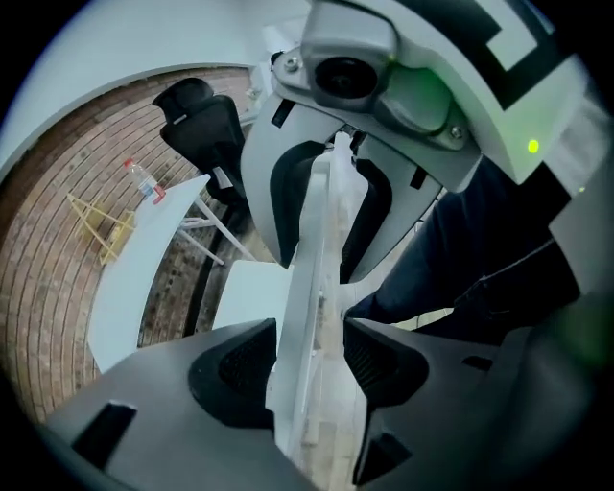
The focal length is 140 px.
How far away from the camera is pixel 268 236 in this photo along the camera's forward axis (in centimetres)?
11.6

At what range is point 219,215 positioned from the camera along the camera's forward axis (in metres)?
1.257

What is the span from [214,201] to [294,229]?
4.709 feet

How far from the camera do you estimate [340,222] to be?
1202 mm

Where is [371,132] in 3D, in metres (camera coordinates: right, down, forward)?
(0.034, -0.064, 0.064)

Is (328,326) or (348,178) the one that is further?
(348,178)

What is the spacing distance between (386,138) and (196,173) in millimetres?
1390

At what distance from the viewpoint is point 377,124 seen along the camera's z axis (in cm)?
6.0

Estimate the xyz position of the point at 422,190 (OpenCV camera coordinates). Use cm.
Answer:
(7.0, -3.7, 7.4)

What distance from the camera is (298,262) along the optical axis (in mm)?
126

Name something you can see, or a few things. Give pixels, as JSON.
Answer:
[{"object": "thin white backrest", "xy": [316, 287]}]

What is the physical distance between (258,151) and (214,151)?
870 millimetres

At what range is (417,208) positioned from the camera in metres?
0.082

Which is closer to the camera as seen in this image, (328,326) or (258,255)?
(328,326)

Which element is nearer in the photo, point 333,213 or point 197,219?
point 197,219

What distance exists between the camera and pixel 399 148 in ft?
0.211

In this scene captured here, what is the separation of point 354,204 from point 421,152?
4.388 ft

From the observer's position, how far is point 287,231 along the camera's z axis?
0.381 feet
